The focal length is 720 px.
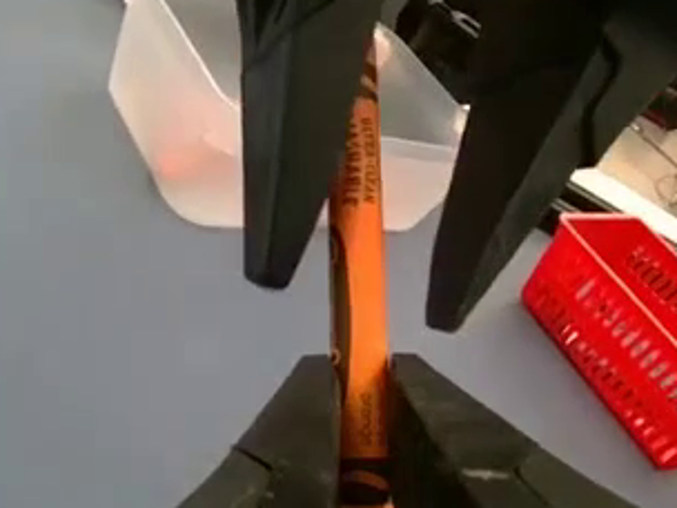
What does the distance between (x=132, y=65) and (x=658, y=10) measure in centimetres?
27.9

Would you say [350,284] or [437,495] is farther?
[350,284]

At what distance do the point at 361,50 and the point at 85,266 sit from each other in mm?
204

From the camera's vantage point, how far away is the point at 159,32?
12.69 inches

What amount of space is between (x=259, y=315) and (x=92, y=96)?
14.9cm

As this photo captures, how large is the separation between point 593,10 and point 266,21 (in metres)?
0.05

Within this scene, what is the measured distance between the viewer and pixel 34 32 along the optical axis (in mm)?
379

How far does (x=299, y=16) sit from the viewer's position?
0.10 m

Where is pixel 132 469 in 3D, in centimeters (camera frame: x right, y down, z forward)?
(-6.5, 6.7, 22.2)

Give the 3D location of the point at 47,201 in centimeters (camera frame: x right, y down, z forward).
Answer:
(-11.9, -2.1, 29.1)

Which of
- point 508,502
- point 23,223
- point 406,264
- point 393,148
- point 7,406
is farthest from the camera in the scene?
point 406,264

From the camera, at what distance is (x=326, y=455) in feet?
0.24

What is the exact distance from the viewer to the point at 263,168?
103 mm

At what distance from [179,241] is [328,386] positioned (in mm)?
236

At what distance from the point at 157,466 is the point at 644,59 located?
0.18 meters

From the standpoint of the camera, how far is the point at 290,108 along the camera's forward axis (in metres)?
0.10

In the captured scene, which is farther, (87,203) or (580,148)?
(87,203)

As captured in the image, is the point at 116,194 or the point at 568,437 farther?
the point at 568,437

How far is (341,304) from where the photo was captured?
104mm

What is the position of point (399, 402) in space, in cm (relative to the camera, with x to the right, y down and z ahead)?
(0.7, 1.8, 9.0)

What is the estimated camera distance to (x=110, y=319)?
26.2 centimetres

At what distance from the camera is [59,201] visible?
11.57 inches

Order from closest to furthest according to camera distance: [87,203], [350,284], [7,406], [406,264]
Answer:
[350,284], [7,406], [87,203], [406,264]
